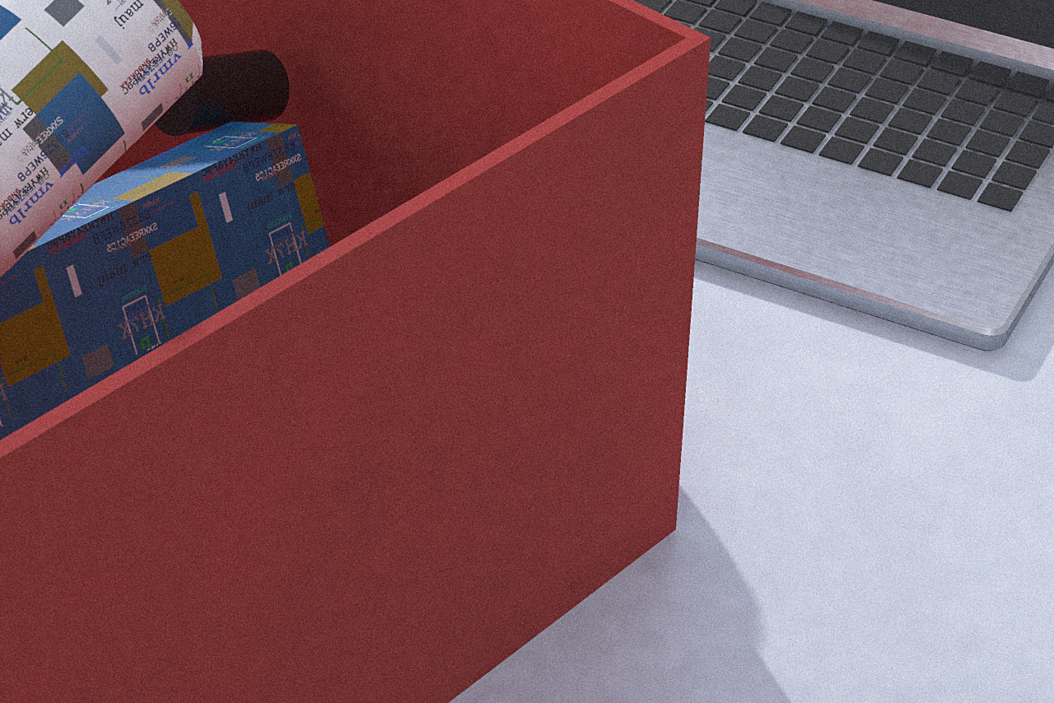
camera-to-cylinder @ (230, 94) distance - 0.905 meters
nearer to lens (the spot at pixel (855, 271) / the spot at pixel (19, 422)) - the spot at pixel (19, 422)
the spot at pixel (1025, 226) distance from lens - 1.068 meters
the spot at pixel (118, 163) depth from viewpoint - 1.088 meters
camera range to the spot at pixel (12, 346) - 0.808 meters
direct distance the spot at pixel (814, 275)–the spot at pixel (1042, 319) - 0.098 meters
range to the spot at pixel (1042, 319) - 1.036 meters
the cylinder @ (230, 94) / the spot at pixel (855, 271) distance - 0.293 meters
